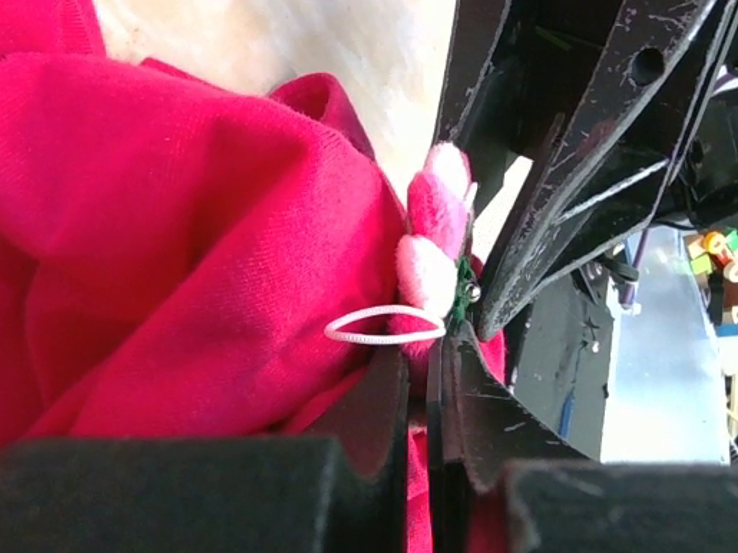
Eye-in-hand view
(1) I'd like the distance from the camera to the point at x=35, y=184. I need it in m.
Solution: 0.106 m
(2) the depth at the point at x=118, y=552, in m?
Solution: 0.032 m
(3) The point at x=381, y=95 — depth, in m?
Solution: 0.259 m
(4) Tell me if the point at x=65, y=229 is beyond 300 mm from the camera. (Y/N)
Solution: N
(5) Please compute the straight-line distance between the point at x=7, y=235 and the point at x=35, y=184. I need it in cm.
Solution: 1.0 cm
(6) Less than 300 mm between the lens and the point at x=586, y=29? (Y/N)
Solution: Y
